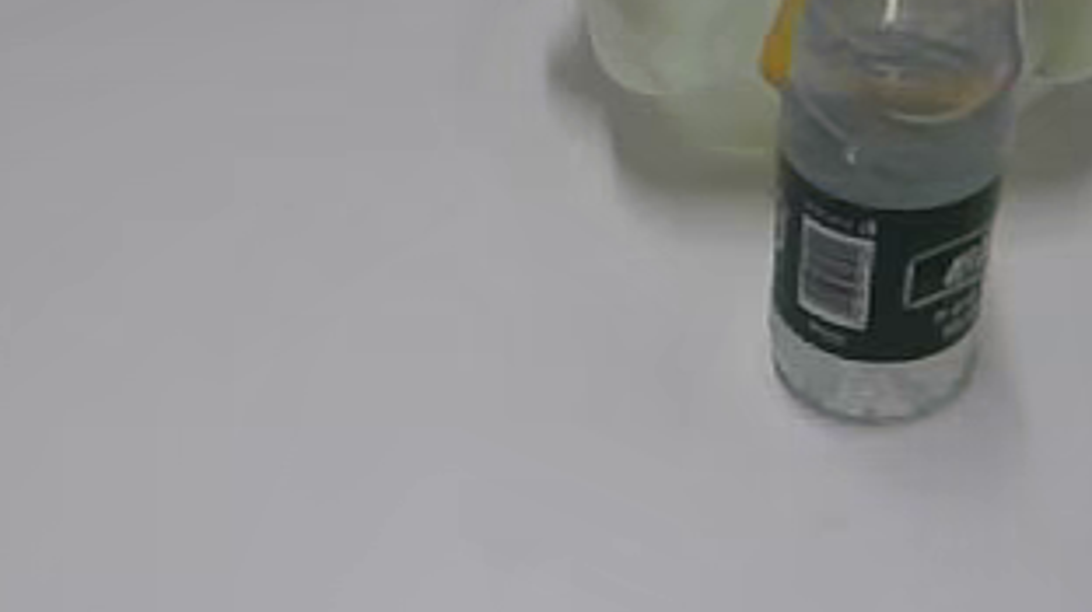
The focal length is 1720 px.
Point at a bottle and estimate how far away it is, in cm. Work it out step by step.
Position in the image: (894, 50)
Opposite edges: (782, 87), (1013, 87)
Size in the image = 1013 − 782 = 231 px
Actual size ≈ 5.6 cm
Distance = focal length × actual size / size in the image = 1720 × 5.6 / 231 = 41.7 cm
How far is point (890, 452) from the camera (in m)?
0.472
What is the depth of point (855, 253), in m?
0.433
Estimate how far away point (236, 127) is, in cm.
57.1
